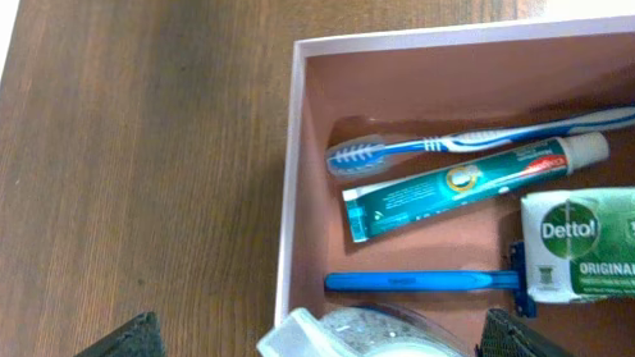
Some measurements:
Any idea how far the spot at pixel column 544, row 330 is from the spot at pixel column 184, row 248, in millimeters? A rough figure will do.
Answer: 229
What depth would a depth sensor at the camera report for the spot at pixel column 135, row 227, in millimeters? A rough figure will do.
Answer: 303
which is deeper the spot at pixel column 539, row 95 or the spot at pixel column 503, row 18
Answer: spot at pixel column 503, row 18
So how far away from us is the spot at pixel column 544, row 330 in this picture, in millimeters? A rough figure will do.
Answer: 223
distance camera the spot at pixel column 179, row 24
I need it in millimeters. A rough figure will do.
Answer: 340
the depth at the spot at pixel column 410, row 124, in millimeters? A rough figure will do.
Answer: 273
